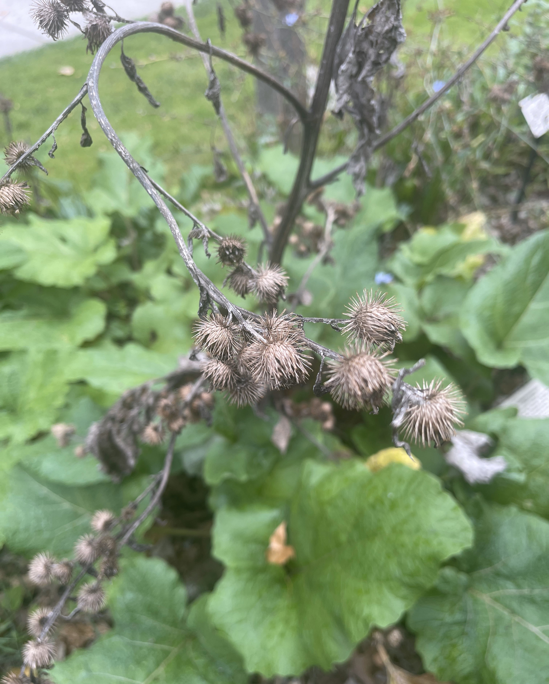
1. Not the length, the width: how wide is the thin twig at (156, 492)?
Approx. 5 millimeters.
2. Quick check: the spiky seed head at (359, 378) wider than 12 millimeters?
Yes.
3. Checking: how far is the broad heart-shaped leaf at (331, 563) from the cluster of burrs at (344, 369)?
Approx. 247 millimeters.
